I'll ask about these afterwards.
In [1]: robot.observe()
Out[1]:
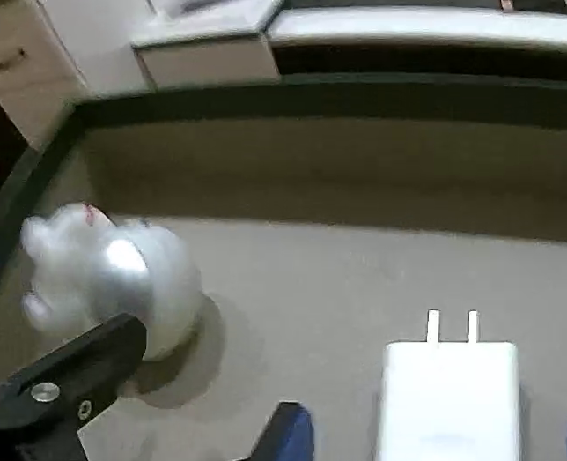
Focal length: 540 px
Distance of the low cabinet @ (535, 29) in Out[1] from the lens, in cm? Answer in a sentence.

Looking through the camera, the low cabinet @ (535, 29) in Out[1] is about 72.8 centimeters away.

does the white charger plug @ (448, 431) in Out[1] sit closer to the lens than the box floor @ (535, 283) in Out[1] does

Yes.

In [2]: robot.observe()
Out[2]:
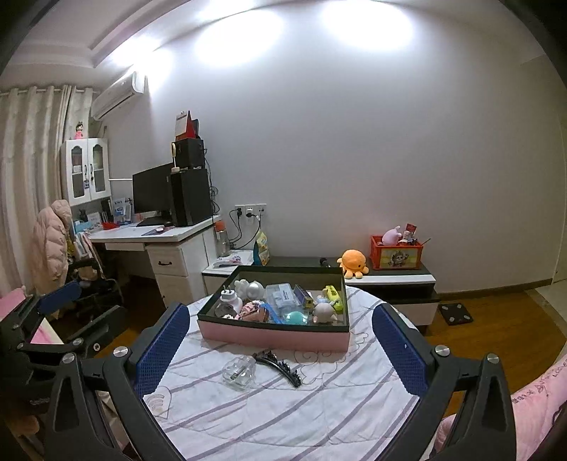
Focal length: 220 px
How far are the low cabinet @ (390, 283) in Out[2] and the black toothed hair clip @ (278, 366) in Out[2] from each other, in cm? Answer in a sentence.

From the low cabinet @ (390, 283) in Out[2] to the black toothed hair clip @ (278, 366) in Out[2] it is 99.4 centimeters.

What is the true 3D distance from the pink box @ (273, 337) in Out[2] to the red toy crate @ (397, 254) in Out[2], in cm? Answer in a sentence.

The direct distance between the pink box @ (273, 337) in Out[2] and the red toy crate @ (397, 254) in Out[2] works out to 110.8 centimeters.

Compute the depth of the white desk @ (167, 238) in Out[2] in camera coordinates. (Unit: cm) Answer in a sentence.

The white desk @ (167, 238) in Out[2] lies at roughly 112.1 centimeters from the camera.

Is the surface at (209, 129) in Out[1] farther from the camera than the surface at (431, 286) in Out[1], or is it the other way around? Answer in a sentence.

Of the surface at (209, 129) in Out[1] and the surface at (431, 286) in Out[1], the camera is farther from the surface at (209, 129) in Out[1].

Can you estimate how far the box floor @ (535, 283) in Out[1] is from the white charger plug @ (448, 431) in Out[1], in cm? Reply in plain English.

Straight-line distance, the white charger plug @ (448, 431) in Out[1] to the box floor @ (535, 283) in Out[1]: 7.0 centimeters.

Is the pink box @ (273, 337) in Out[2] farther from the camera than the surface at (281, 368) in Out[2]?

Yes.

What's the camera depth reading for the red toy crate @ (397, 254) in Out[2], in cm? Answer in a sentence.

Seen from the camera, the red toy crate @ (397, 254) in Out[2] lies at a depth of 118.0 centimeters.

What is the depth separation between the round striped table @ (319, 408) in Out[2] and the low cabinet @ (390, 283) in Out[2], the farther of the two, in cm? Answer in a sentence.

Seen from the camera, the low cabinet @ (390, 283) in Out[2] lies further off than the round striped table @ (319, 408) in Out[2] by about 85.6 centimeters.

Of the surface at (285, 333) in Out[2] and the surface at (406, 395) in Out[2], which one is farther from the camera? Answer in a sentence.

As for the surface at (406, 395) in Out[2] and the surface at (285, 333) in Out[2], the farther away is the surface at (285, 333) in Out[2].

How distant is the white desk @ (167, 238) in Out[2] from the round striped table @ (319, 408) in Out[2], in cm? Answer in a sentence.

The real-world distance between the round striped table @ (319, 408) in Out[2] and the white desk @ (167, 238) in Out[2] is approximately 115.5 centimeters.

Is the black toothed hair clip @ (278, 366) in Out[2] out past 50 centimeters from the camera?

No.

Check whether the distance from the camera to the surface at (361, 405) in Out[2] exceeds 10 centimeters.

Yes.

